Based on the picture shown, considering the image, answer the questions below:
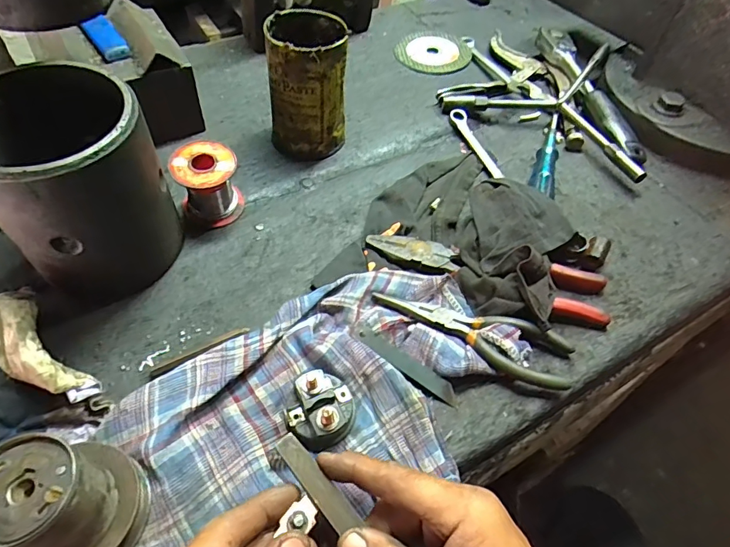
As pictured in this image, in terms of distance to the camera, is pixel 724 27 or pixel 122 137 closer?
pixel 122 137

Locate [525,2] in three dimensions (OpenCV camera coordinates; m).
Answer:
(0.265, -0.447, 0.768)

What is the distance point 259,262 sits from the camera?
396mm

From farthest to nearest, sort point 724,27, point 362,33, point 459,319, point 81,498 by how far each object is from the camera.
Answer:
1. point 362,33
2. point 724,27
3. point 459,319
4. point 81,498

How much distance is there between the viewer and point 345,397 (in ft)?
1.035

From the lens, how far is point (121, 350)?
13.60 inches

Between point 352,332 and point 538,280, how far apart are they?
15.2 cm

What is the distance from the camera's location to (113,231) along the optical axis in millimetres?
320

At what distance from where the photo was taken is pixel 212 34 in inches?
32.26

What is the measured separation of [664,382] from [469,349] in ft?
3.850

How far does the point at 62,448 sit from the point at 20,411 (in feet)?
0.347

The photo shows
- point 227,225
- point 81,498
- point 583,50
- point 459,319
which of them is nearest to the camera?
point 81,498

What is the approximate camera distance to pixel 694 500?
1156 mm

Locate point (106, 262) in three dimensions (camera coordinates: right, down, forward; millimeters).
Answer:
(-186, -8, 335)

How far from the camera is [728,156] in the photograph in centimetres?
48.1

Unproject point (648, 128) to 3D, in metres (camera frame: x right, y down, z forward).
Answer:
(0.306, -0.156, 0.503)

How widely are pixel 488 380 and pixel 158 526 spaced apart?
0.235 metres

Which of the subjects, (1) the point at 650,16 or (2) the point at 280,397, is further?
(1) the point at 650,16

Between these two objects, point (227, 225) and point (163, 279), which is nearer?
point (163, 279)

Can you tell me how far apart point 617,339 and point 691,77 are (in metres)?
0.338

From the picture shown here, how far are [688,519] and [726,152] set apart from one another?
1038 mm

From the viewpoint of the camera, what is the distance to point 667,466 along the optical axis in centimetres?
121.1

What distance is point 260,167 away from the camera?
1.517ft
